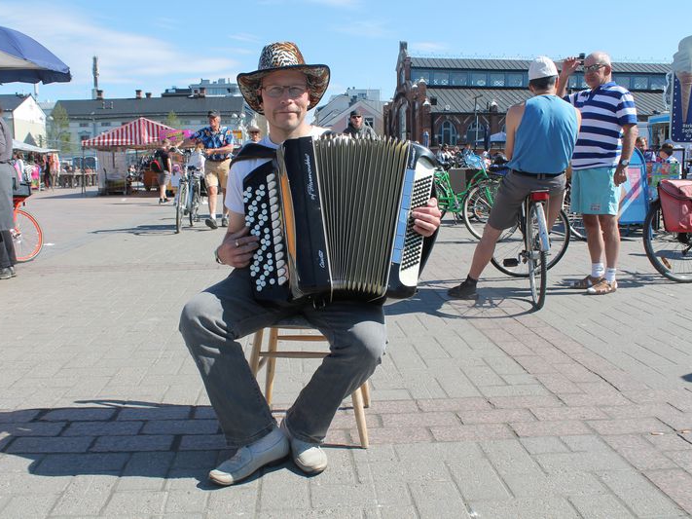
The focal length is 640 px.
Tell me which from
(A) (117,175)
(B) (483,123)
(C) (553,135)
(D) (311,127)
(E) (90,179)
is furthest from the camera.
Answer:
(B) (483,123)

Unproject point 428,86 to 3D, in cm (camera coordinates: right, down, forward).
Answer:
(927, -1943, 7161)

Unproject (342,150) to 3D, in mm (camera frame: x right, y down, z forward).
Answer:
(-16, -430, 2516)

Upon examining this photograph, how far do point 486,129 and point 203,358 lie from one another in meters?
64.7

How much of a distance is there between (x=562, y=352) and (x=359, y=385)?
6.37ft

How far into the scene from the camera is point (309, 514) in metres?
2.25

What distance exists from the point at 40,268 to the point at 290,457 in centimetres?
577

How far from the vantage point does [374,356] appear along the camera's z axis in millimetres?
2600

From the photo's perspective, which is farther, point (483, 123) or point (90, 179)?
point (483, 123)

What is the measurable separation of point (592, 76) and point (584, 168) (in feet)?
2.75

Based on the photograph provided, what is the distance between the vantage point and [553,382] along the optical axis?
354 cm

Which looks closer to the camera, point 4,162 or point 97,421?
point 97,421

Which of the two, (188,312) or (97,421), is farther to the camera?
(97,421)

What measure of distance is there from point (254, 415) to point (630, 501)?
1.44 meters

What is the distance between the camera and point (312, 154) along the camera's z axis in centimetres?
249

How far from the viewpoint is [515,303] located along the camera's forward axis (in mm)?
5436

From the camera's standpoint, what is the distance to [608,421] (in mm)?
3014

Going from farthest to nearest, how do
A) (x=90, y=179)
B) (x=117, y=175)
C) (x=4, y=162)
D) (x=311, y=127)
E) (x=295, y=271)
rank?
(x=90, y=179)
(x=117, y=175)
(x=4, y=162)
(x=311, y=127)
(x=295, y=271)

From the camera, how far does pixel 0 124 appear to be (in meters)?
6.36

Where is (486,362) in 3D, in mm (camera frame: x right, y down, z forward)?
(851, 627, 3887)

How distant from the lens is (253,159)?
267 centimetres

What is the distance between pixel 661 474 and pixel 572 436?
0.41 meters

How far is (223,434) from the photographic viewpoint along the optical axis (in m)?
2.89
